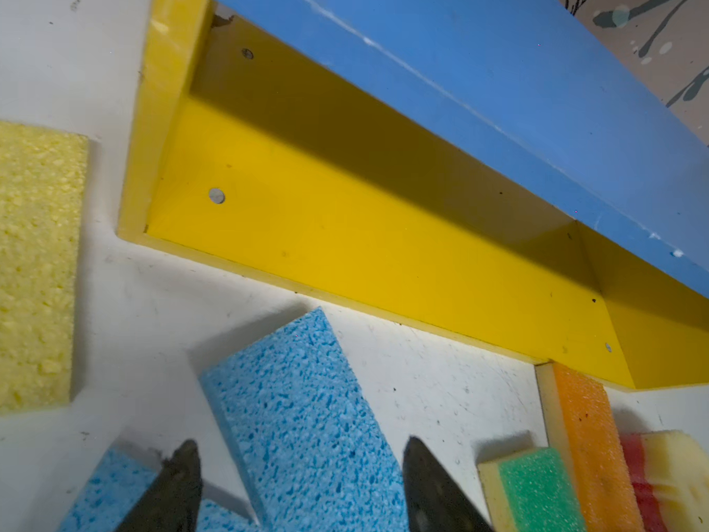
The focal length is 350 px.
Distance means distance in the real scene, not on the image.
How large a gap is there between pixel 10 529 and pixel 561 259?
0.489m

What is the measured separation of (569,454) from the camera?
0.305 m

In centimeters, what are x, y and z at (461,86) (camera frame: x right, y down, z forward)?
(3.2, -5.2, 11.3)

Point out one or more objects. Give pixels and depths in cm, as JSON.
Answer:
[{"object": "light blue sponge", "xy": [289, 408], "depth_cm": 17.6}]

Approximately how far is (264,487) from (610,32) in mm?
655

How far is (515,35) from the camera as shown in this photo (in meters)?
0.172

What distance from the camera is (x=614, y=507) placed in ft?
0.990

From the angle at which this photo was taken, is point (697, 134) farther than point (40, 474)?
Yes

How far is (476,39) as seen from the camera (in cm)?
13.9

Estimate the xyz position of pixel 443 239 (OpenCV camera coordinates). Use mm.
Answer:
(72, -21, 315)

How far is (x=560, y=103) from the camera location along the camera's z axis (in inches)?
6.67

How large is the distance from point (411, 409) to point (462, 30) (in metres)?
0.201

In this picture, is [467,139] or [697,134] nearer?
[467,139]

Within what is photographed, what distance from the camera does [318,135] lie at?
0.876 feet

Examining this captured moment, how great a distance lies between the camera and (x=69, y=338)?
0.127 m

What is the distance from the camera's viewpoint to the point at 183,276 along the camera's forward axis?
0.590 ft

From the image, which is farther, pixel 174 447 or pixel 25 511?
pixel 174 447

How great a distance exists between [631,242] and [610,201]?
3.2cm
